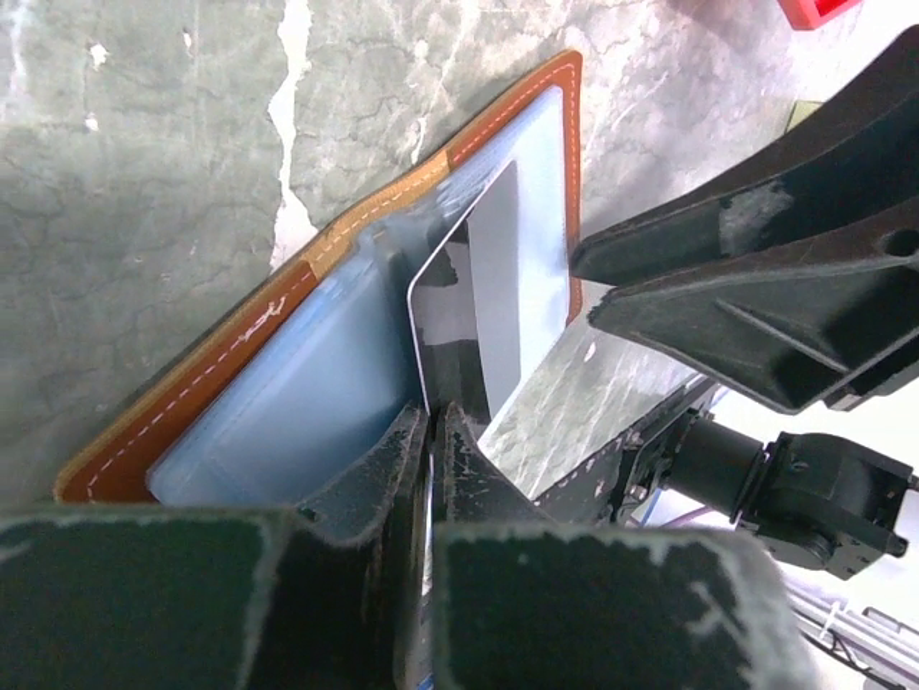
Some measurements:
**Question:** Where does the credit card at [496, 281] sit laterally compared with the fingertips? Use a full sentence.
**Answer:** Seen from the wrist camera, the credit card at [496, 281] is offset from the fingertips by 0.4 inches right.

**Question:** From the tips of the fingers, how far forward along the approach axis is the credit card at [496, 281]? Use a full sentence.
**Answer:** Depth-wise, along the approach, the credit card at [496, 281] lies in front of the fingers by 1.5 inches.

